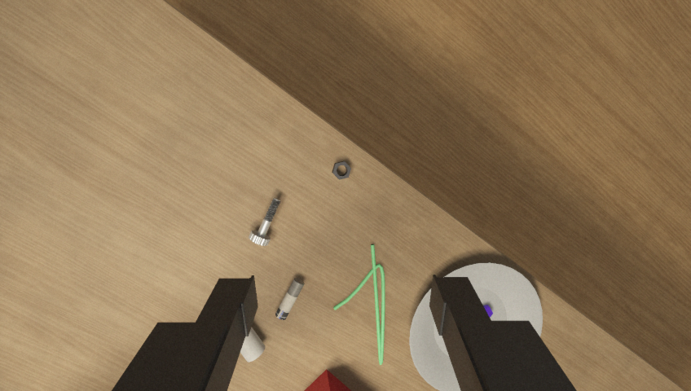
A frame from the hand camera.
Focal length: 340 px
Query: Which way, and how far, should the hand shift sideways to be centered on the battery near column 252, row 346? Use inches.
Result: left: 4.2 inches
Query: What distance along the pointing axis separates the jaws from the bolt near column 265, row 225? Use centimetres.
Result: ~22.8 centimetres
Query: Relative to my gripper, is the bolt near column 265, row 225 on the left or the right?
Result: left
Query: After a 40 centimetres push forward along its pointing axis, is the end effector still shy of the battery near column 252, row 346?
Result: no
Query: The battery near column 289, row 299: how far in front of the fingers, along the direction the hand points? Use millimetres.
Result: ~211 millimetres
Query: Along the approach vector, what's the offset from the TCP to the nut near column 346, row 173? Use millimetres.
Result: ~263 millimetres
